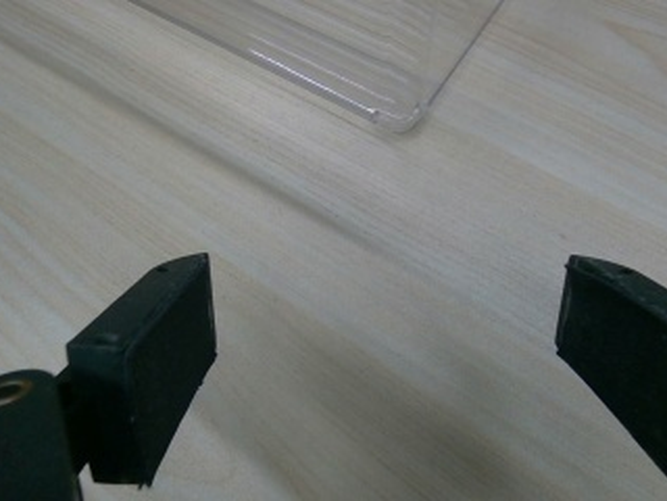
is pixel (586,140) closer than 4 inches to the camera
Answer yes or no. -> no
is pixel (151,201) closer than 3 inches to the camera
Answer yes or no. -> no
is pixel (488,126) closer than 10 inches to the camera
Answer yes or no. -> yes
